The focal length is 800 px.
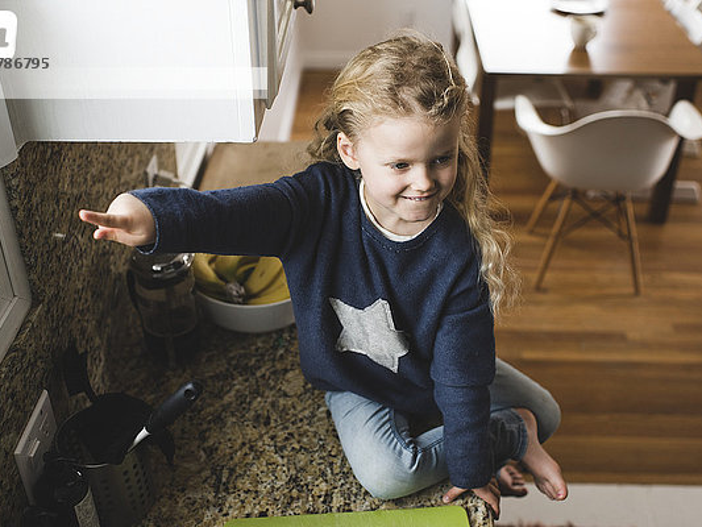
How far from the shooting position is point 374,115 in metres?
1.02

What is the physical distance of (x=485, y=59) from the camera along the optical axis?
9.12 ft

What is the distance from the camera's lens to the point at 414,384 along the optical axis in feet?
4.13

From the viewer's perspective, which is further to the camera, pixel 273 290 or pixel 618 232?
pixel 618 232

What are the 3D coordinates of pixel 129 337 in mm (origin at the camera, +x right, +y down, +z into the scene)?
(-407, 137, 1459)

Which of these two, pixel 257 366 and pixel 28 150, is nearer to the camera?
pixel 28 150

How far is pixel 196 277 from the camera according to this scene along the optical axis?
4.88 feet

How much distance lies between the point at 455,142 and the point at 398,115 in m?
0.09

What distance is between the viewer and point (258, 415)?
129cm

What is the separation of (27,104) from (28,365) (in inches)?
13.9

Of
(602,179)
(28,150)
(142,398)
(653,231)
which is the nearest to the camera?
(28,150)

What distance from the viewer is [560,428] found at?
2.36 metres

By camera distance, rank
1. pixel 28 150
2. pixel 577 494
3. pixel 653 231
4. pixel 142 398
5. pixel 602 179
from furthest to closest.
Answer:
pixel 653 231, pixel 602 179, pixel 577 494, pixel 142 398, pixel 28 150

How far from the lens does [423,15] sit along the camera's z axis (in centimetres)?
445

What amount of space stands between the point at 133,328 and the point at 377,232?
59 centimetres

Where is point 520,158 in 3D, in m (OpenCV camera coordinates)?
(0.80, -0.49, 3.75)

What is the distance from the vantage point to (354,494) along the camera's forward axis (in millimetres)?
1175

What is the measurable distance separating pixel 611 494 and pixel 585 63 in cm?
148

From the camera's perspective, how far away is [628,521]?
209 centimetres

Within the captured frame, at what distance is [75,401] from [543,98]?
2675 mm

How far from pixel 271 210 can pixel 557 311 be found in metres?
1.97

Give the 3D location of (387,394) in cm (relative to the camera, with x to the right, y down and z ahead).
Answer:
(6, 21, 128)
